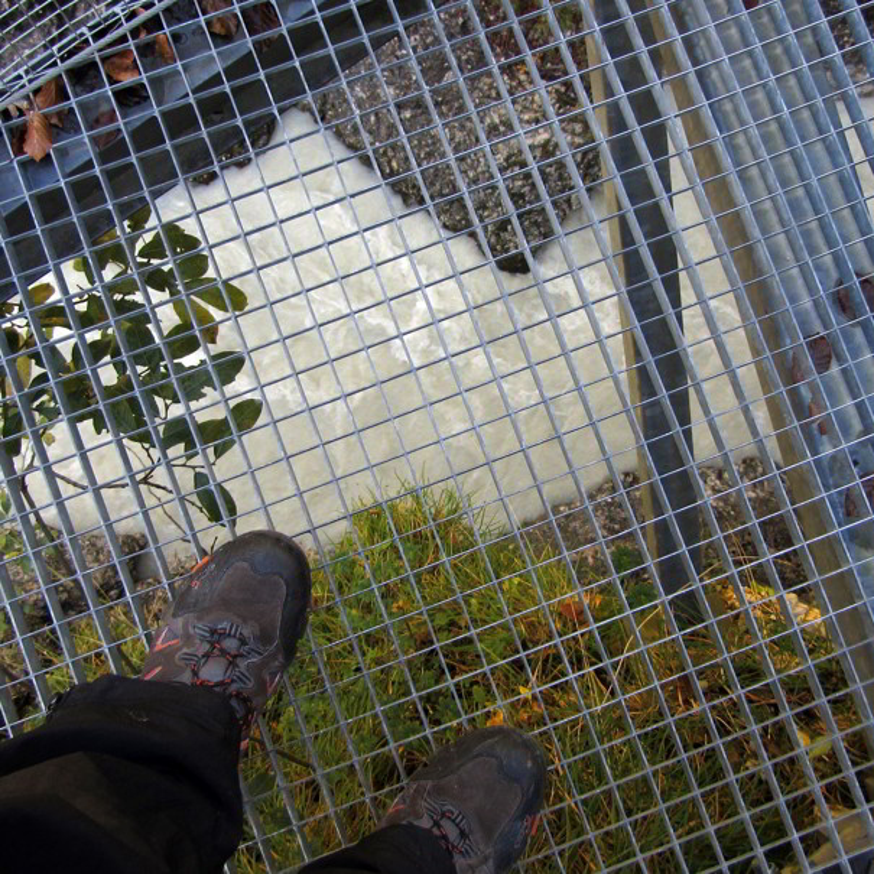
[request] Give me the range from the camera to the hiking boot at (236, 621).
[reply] Roughly 143 cm from the viewpoint.
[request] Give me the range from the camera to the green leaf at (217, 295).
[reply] It's 141 cm away.
